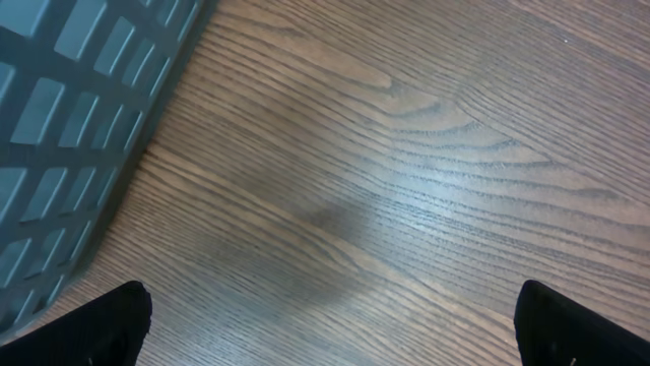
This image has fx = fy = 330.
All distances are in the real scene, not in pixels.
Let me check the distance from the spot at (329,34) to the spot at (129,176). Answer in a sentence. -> The Euclidean distance from the spot at (329,34) to the spot at (129,176) measures 176 millimetres.
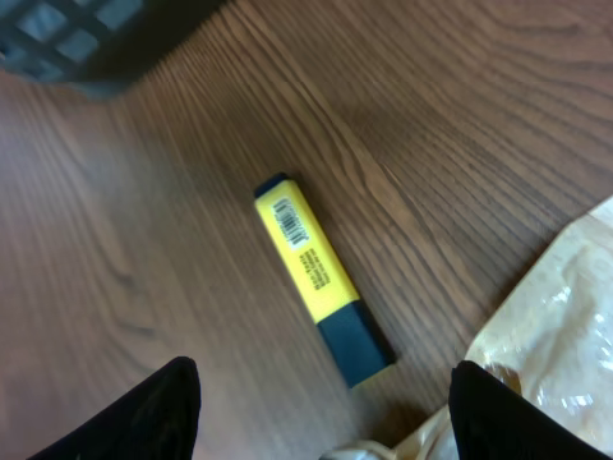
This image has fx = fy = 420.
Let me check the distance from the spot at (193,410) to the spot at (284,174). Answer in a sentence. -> The Euclidean distance from the spot at (193,410) to the spot at (284,174) measures 155 millimetres.
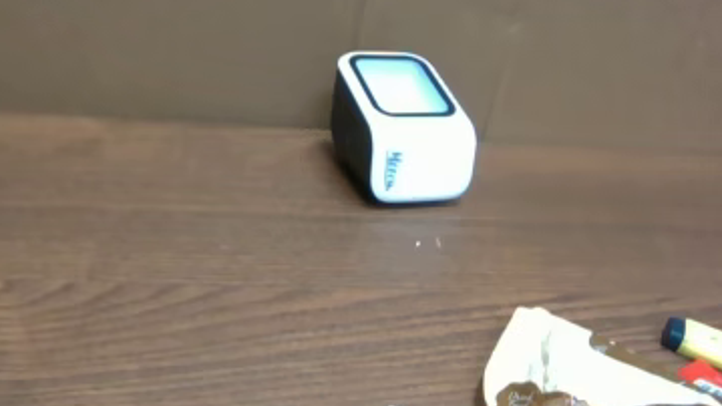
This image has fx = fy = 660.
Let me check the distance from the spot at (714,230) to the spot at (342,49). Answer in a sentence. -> The Euclidean distance from the spot at (714,230) to the spot at (342,49) measures 350 millimetres.
